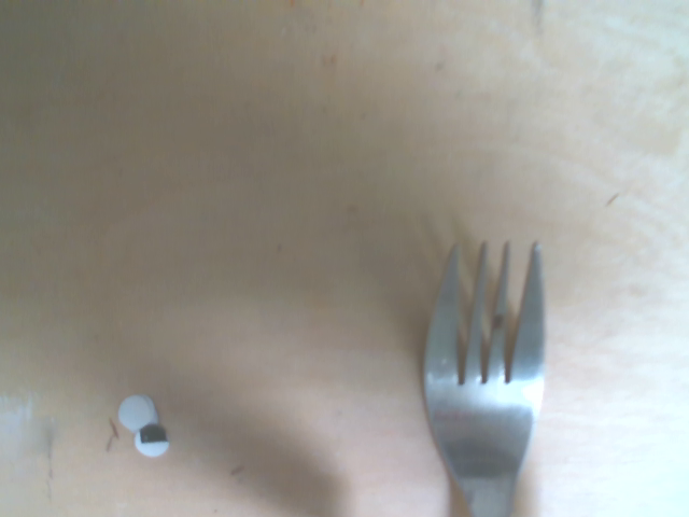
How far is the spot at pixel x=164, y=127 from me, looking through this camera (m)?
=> approx. 0.166 meters
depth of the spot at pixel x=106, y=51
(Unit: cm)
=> approx. 16.6 centimeters
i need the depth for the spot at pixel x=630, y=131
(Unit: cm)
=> approx. 16.4 centimeters
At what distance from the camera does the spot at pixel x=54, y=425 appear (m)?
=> approx. 0.170 meters
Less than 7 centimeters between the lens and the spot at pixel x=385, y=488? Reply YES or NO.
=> NO
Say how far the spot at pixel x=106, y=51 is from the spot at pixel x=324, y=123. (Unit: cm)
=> approx. 5.8 centimeters
